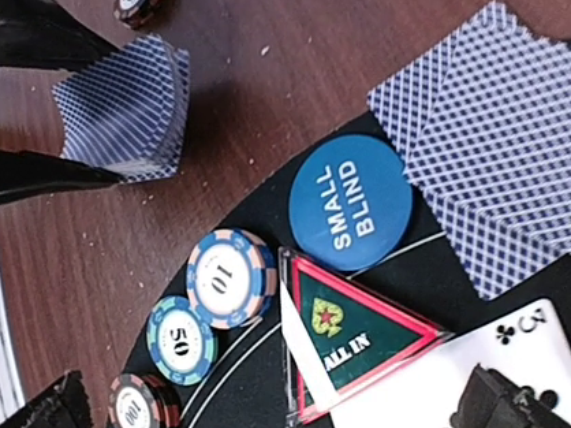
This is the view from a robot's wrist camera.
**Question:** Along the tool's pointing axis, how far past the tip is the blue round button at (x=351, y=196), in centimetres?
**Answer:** 8.0

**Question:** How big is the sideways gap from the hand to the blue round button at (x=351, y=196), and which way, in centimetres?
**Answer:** right by 2.6

